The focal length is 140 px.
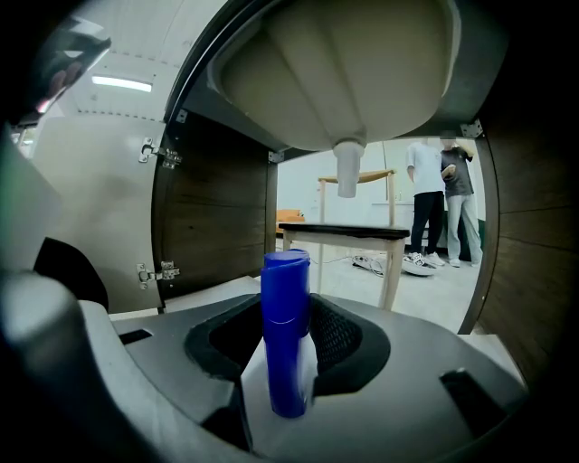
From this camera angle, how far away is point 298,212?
3276 millimetres

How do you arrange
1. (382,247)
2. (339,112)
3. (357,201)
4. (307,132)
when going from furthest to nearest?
(357,201) > (382,247) > (307,132) > (339,112)

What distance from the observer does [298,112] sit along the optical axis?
186 millimetres

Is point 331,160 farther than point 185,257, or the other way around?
point 331,160

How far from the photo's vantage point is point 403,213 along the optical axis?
1637 millimetres

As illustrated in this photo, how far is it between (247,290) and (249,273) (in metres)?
0.120

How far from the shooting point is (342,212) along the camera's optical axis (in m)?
2.706

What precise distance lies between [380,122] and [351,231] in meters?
0.231

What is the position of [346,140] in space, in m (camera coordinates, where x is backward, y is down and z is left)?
(-0.188, -0.145, -0.092)

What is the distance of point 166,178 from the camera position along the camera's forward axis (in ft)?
0.806

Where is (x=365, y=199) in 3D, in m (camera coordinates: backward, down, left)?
(-2.411, -0.591, -1.475)

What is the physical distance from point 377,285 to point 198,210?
109.0 cm

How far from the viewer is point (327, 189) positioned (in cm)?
288.3

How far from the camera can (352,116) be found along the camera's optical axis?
0.157 m

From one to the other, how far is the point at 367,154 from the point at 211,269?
3.125 metres

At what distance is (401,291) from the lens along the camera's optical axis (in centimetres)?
70.6

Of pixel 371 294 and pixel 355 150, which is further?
pixel 371 294
